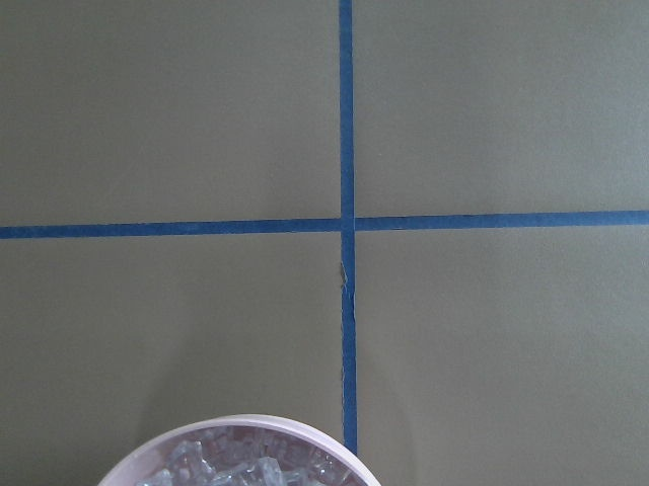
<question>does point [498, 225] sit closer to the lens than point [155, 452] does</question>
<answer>No</answer>
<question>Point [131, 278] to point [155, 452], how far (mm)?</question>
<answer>About 145 mm</answer>
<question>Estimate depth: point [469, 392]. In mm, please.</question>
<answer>About 337 mm</answer>
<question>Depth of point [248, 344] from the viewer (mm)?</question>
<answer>About 355 mm</answer>
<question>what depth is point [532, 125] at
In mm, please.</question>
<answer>About 349 mm</answer>
